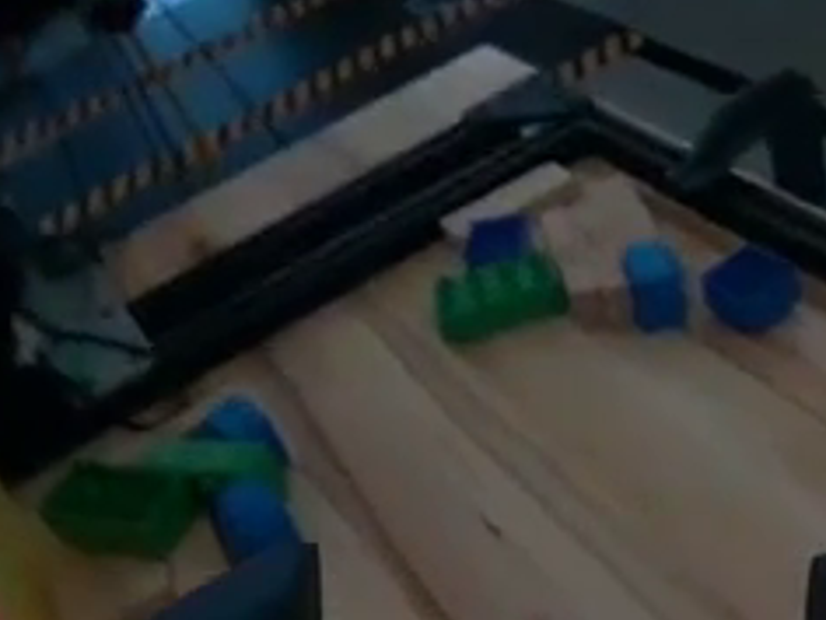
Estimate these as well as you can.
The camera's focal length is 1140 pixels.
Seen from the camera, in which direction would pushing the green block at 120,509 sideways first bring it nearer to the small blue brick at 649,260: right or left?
right
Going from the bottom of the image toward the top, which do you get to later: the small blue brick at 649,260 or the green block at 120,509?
the small blue brick
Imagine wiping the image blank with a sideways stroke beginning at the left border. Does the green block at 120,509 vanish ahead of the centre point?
yes
